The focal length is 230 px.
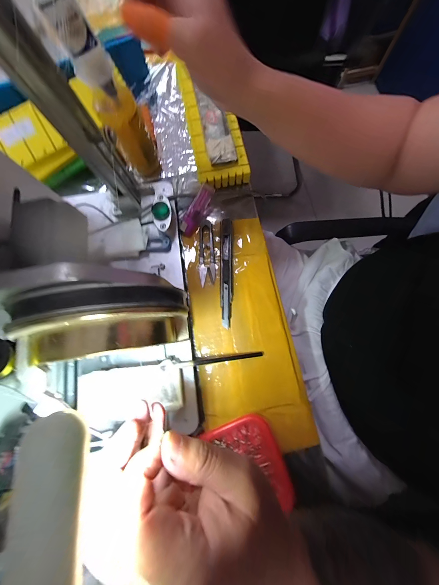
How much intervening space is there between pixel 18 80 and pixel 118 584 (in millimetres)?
309

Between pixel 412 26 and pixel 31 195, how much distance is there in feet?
5.813

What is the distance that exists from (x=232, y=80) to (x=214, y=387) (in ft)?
1.106

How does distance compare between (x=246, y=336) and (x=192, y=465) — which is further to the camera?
(x=246, y=336)

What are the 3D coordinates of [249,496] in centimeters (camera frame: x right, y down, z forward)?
(1.9, 12.2, 15.2)

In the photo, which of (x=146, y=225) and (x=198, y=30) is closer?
(x=198, y=30)

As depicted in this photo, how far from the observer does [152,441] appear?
0.831 ft

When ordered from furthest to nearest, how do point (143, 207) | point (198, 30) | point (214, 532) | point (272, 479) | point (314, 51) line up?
point (314, 51) → point (143, 207) → point (272, 479) → point (198, 30) → point (214, 532)

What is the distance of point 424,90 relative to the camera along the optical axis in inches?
46.69

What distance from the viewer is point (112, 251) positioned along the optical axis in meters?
0.315

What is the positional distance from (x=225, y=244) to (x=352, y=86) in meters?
1.627

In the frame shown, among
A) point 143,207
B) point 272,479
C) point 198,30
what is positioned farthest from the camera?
point 143,207

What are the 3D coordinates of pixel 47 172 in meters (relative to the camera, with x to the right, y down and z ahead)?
(-0.260, -0.184, 0.347)

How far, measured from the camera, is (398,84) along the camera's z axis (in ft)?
3.905

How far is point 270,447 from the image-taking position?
29.3 cm

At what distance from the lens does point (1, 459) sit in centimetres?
21.3

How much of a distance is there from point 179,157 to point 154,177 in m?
0.057

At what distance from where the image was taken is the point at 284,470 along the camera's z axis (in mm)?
282

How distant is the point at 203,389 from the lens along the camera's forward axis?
0.320m

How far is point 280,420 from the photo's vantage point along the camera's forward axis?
0.297m

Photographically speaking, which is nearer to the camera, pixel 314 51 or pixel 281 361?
pixel 281 361

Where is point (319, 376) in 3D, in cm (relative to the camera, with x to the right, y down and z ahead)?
(15.2, 12.3, 35.8)

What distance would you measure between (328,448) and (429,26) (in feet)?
5.954
